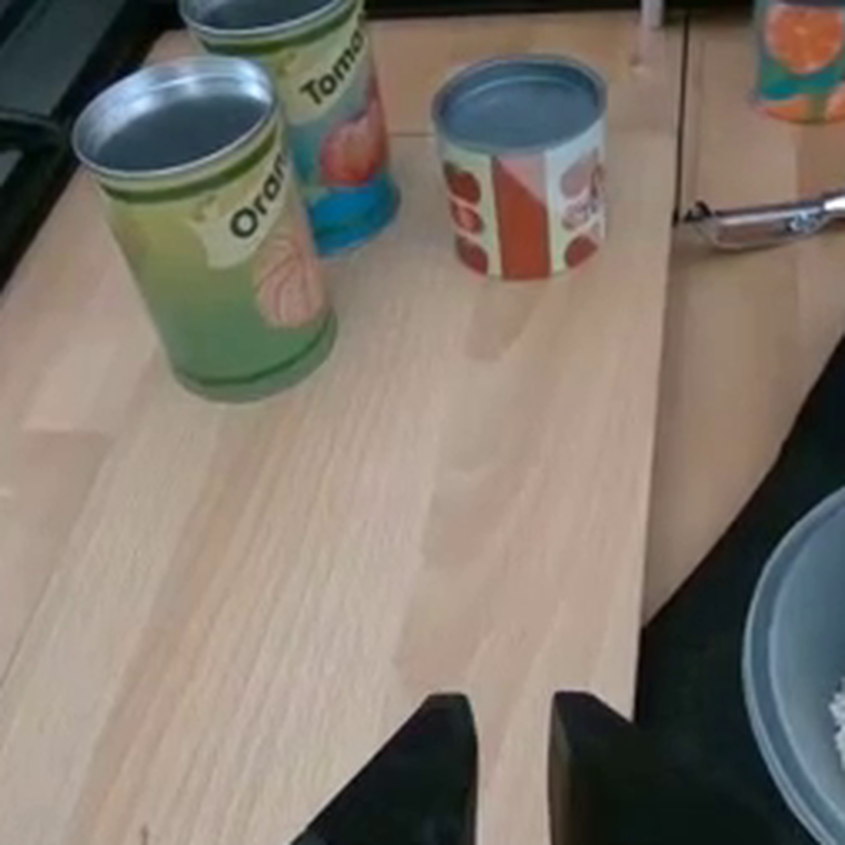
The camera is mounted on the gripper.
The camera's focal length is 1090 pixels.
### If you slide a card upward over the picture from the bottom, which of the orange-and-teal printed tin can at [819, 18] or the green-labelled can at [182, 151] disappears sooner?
the green-labelled can

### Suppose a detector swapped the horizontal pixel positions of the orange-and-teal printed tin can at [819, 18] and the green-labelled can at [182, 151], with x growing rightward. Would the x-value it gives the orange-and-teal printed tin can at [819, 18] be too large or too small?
too small

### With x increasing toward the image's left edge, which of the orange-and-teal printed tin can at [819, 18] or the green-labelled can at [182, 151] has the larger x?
the green-labelled can

